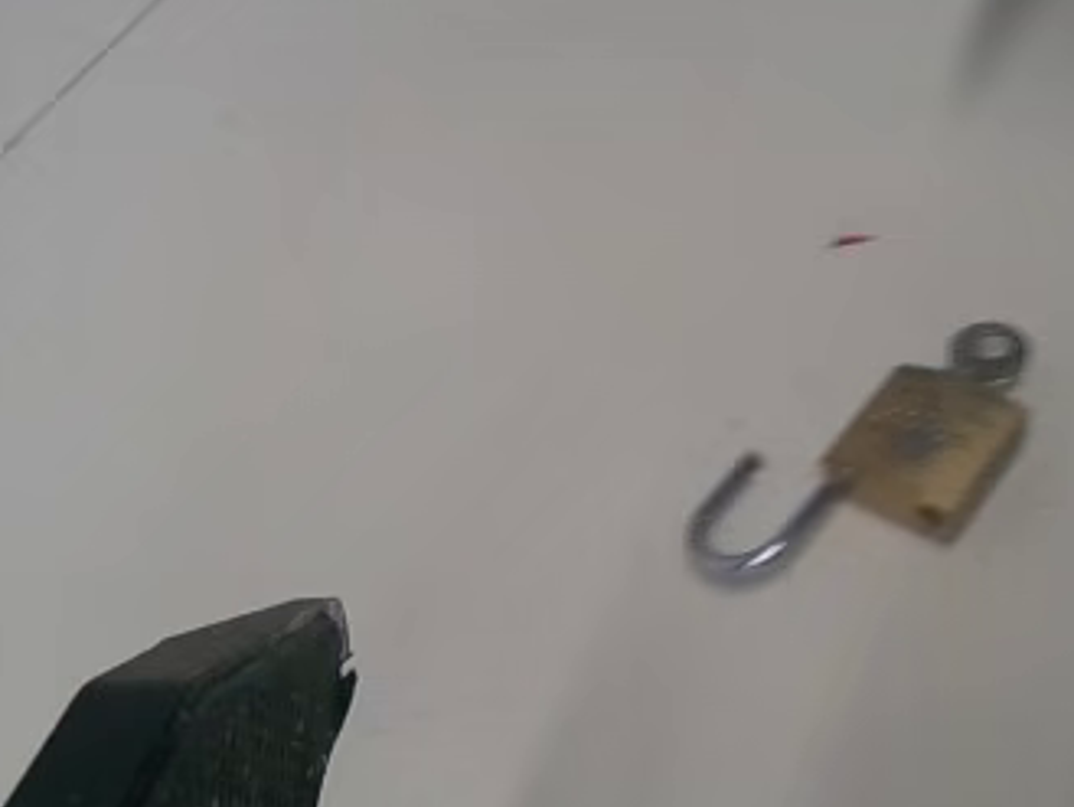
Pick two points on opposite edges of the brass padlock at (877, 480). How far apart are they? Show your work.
Real span ≈ 5.2 cm
Endpoints: (712, 577), (1014, 401)
Span in the image = √((1014 - 712)² + (577 - 401)²) = 350 px
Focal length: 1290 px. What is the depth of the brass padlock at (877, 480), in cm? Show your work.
Distance = focal length · real span / span in the image = 1290 · 5.2 / 350 = 19.2 cm
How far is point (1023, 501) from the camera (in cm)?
18.3
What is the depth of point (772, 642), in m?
0.181
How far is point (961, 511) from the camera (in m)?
0.185
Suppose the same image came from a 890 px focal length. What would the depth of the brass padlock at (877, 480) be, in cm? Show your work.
Distance = focal length · real span / span in the image = 890 · 5.2 / 350 = 13.2 cm
